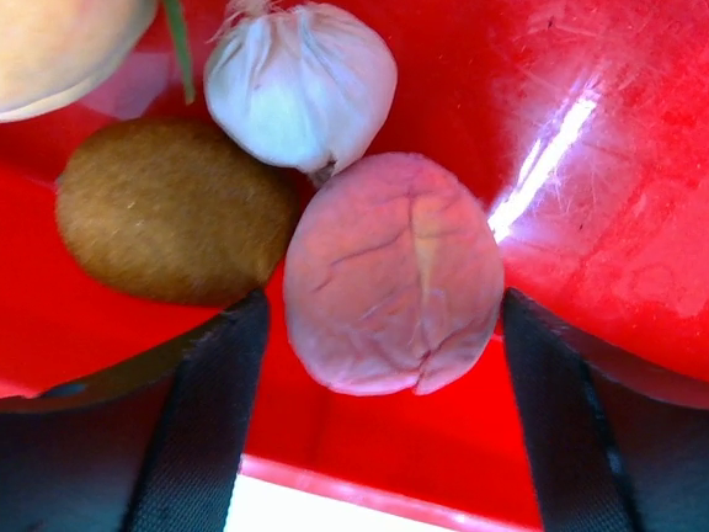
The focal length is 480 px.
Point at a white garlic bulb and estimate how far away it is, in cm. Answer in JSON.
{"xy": [300, 81], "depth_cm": 11.1}
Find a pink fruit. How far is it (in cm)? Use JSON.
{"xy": [392, 275], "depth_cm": 11.7}
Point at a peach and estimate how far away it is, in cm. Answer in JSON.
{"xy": [59, 15], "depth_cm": 9.0}
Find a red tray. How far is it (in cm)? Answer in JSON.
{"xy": [632, 163], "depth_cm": 15.4}
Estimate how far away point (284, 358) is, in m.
0.154
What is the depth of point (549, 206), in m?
0.164
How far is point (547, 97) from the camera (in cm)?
14.5
